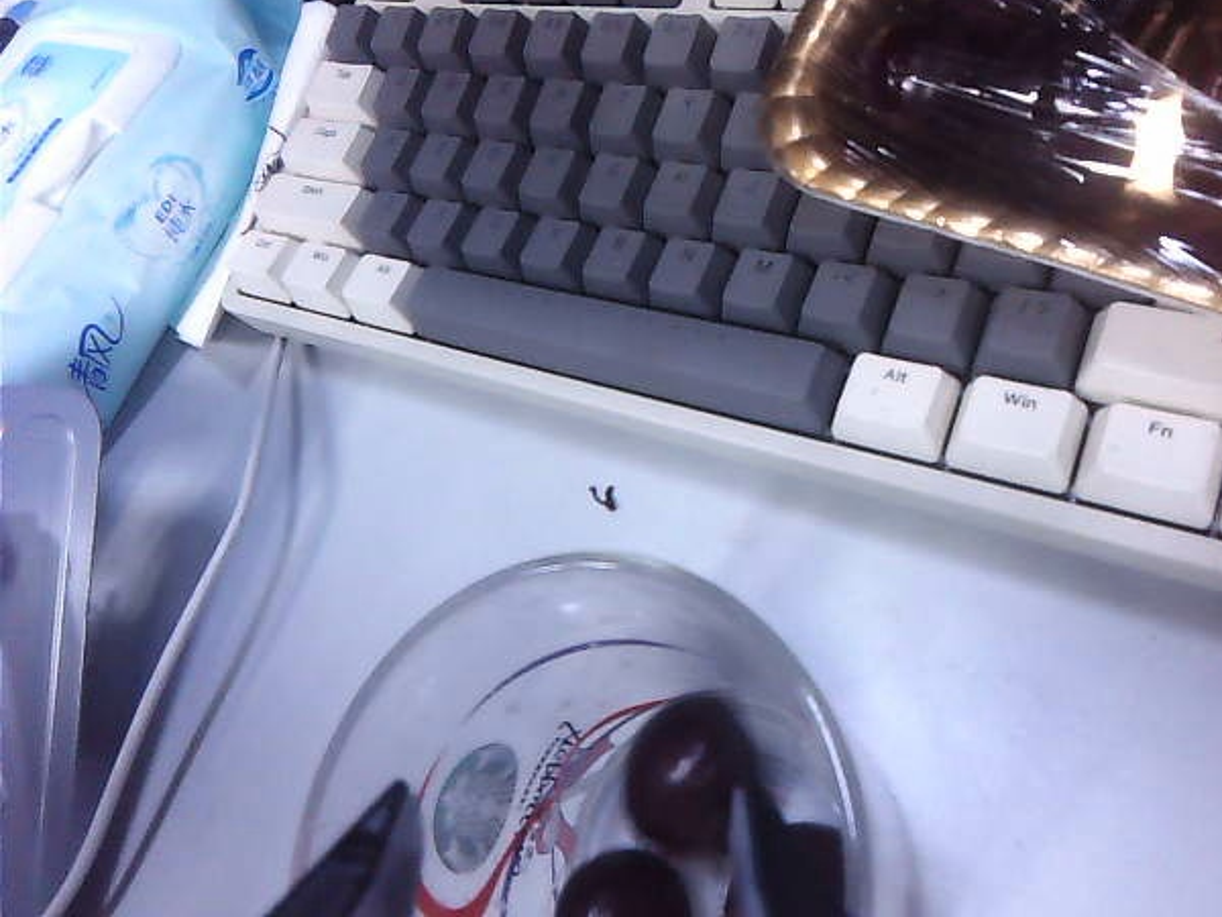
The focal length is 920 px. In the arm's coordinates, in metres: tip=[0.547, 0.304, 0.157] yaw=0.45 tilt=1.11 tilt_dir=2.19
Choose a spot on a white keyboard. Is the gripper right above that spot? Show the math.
White keyboard: pixel (526, 202)
Going straight down, the gripper lands at: (801, 885)
Error right in the picture ≈ -0.054 m
Error up in the picture ≈ 0.154 m
Picture right, in the arm's axes = (cos(yaw), sin(yaw)) = (cos(0.45), sin(0.45)) = (0.900, 0.435)
Picture up, in the arm's axes = (-sin(yaw), cos(yaw)) = (-0.435, 0.900)
Move = error right × picture right + error up × picture up = -0.054 × (0.900, 0.435) + 0.154 × (-0.435, 0.900) = (-0.116, 0.115) m
Goal = tip + move = (0.547, 0.304) + (-0.116, 0.115) = (0.431, 0.419) m
Length of the move = √((-0.116)² + 0.115²) = 0.163 m
Lined up (within 0.02 m)? 0.163 ≥ 0.02, so no
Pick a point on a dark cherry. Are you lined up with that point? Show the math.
Dark cherry: pixel (632, 881)
Going straight down, the gripper lands at: (801, 885)
Error right in the picture ≈ -0.025 m
Error up in the picture ≈ -0.002 m
Picture right, in the arm's axes = (cos(yaw), sin(yaw)) = (cos(0.45), sin(0.45)) = (0.900, 0.435)
Picture up, in the arm's axes = (-sin(yaw), cos(yaw)) = (-0.435, 0.900)
Move = error right × picture right + error up × picture up = -0.025 × (0.900, 0.435) + (-0.002) × (-0.435, 0.900) = (-0.022, -0.013) m
Goal = tip + move = (0.547, 0.304) + (-0.022, -0.013) = (0.525, 0.291) m
Length of the move = √((-0.022)² + (-0.013)²) = 0.026 m
Lined up (within 0.02 m)? 0.026 ≥ 0.02, so no
